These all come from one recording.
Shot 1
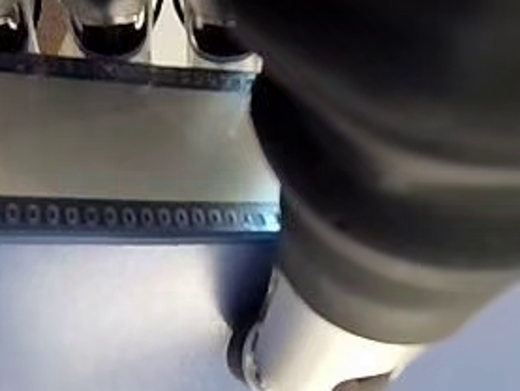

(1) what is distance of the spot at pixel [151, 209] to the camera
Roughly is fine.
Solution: The range from the camera to the spot at pixel [151, 209] is 8 cm.
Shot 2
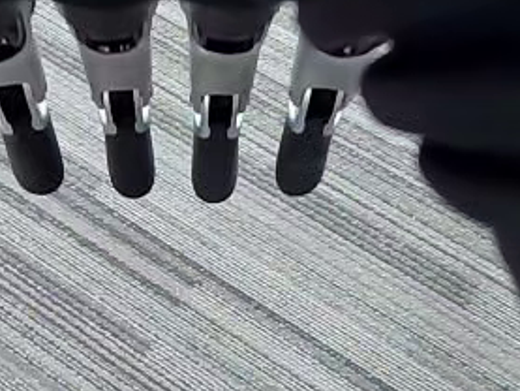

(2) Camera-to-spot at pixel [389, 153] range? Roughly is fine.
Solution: The distance from the camera to the spot at pixel [389, 153] is 61 cm.
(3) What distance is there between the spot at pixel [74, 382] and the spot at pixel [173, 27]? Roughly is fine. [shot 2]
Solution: The distance from the spot at pixel [74, 382] to the spot at pixel [173, 27] is 39 cm.
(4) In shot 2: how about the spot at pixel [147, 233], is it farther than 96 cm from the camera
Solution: no
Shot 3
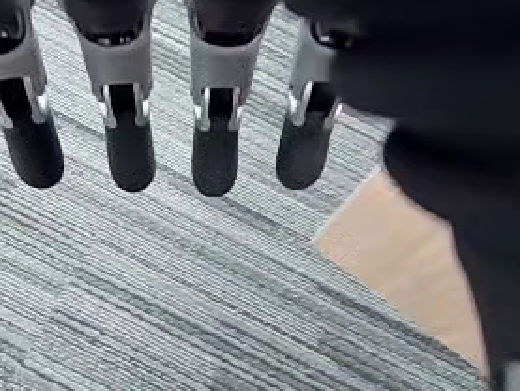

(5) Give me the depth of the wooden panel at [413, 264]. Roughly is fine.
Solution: The z-distance from the camera to the wooden panel at [413, 264] is 44 cm.
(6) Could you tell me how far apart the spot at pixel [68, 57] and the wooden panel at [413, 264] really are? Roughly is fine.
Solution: The spot at pixel [68, 57] and the wooden panel at [413, 264] are 40 cm apart.
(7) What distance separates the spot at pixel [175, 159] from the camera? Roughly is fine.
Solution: From where the picture was taken, the spot at pixel [175, 159] is about 58 cm away.
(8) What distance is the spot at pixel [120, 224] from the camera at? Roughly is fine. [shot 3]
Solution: The photo places the spot at pixel [120, 224] at a depth of 53 cm.
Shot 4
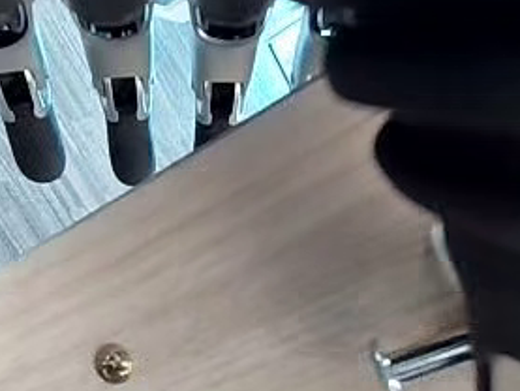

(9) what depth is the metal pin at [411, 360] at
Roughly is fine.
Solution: The photo places the metal pin at [411, 360] at a depth of 9 cm.
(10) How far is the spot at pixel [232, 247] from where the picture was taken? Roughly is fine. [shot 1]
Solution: The range from the camera to the spot at pixel [232, 247] is 8 cm.
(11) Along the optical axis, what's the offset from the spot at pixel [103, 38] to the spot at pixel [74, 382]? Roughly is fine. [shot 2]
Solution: With the spot at pixel [103, 38] set to zero depth, the spot at pixel [74, 382] sits at 34 cm.
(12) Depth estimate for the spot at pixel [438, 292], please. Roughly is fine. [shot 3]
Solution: The distance between the camera and the spot at pixel [438, 292] comes out to 45 cm.
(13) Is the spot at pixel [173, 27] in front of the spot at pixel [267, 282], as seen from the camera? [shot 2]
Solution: no
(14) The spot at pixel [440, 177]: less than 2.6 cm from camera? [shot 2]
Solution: no
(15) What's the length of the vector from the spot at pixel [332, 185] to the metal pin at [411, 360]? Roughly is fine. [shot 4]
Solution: The distance from the spot at pixel [332, 185] to the metal pin at [411, 360] is 3 cm.
